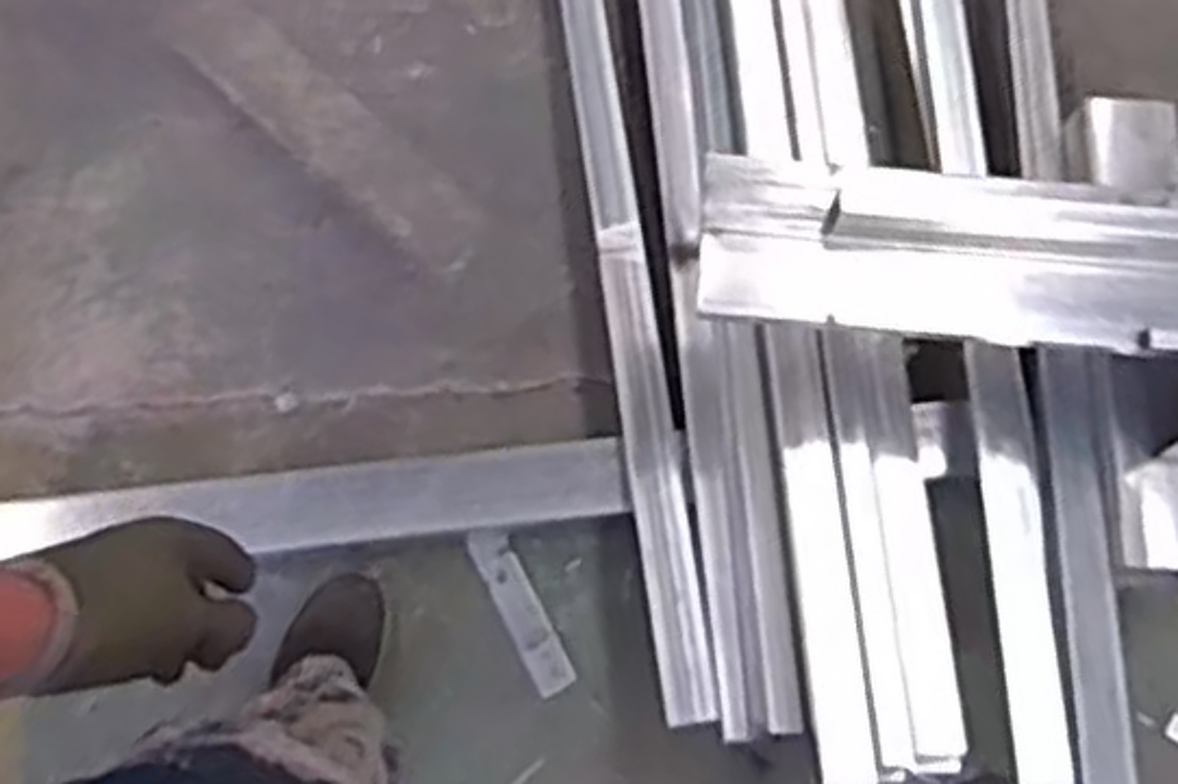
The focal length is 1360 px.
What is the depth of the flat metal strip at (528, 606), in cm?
140.7
